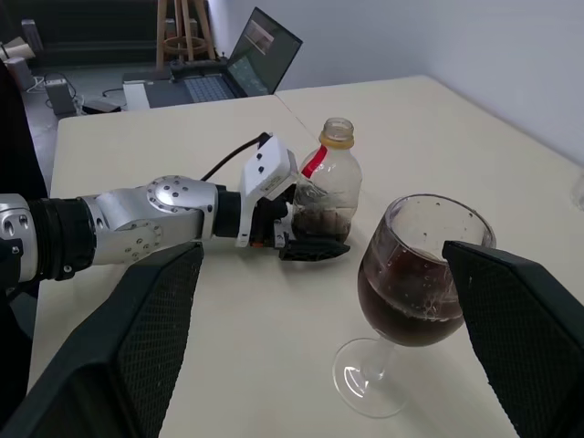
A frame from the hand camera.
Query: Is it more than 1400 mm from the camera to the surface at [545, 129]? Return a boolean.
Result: false
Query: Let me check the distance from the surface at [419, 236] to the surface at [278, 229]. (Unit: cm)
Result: 17.6 cm
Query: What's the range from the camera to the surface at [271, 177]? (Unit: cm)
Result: 33.0 cm
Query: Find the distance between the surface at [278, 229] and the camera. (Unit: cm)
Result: 37.9 cm
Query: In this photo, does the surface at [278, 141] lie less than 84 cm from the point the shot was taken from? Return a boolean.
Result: true
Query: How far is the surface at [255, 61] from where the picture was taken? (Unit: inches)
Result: 39.3 in
